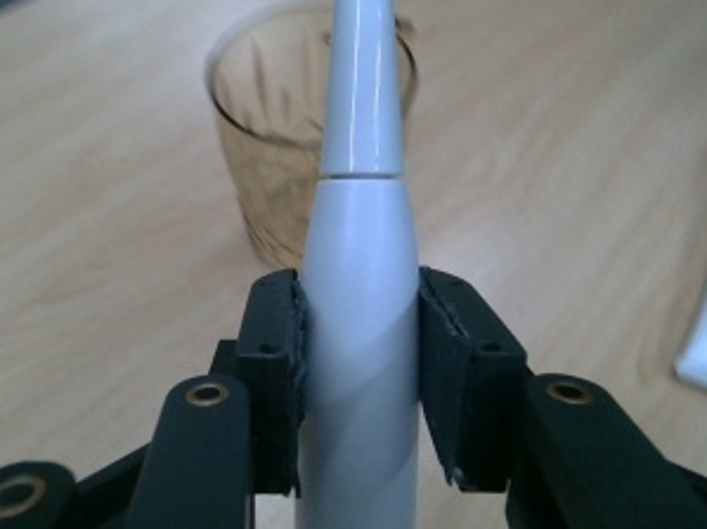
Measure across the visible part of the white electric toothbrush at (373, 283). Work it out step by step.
Real span ≈ 2.1 cm
Edge pixels: (301, 282), (417, 284)
Span in pixels = sqrt((417 - 301)^2 + (284 - 282)^2) = 116 px
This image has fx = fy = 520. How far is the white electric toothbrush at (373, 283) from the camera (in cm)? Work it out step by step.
Depth = focal length * real span / span in pixels = 520 * 2.1 / 116 = 9.4 cm
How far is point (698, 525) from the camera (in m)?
0.05
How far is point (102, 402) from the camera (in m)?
0.23
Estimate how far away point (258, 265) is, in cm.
26.5
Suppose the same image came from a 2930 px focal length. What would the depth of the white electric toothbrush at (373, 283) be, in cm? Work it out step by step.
Depth = focal length * real span / span in pixels = 2930 * 2.1 / 116 = 53.0 cm
